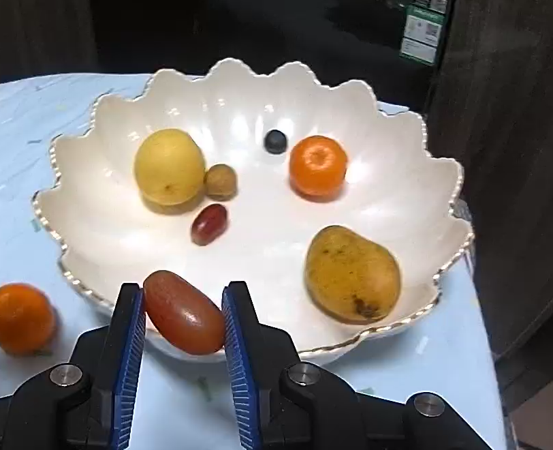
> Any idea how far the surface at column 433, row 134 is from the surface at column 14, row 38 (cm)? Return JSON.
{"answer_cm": 67.8}
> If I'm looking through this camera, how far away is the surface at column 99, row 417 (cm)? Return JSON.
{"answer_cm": 7.1}
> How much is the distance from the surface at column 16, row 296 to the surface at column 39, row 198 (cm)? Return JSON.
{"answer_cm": 6.2}
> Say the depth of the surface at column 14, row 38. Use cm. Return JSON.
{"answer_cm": 55.9}
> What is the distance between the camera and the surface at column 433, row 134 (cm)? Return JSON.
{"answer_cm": 51.9}
